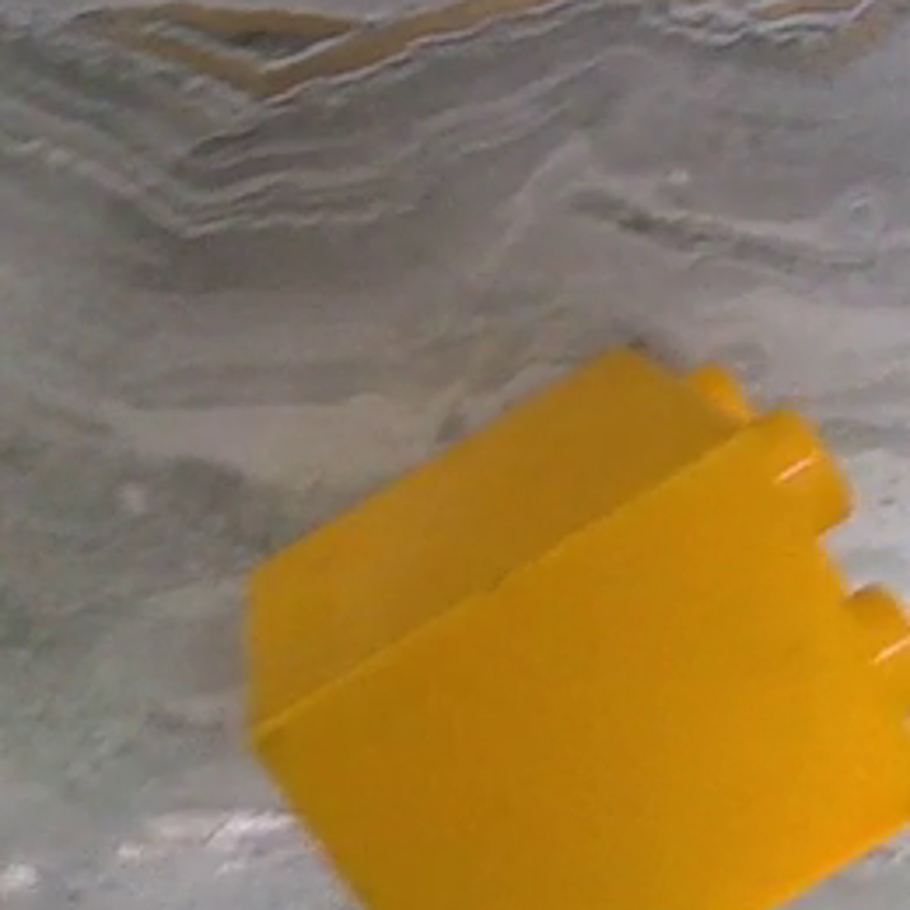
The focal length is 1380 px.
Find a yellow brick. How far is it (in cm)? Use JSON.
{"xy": [593, 698], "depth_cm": 9.0}
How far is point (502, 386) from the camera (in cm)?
11.8
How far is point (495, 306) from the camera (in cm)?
11.7
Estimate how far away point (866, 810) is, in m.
0.094
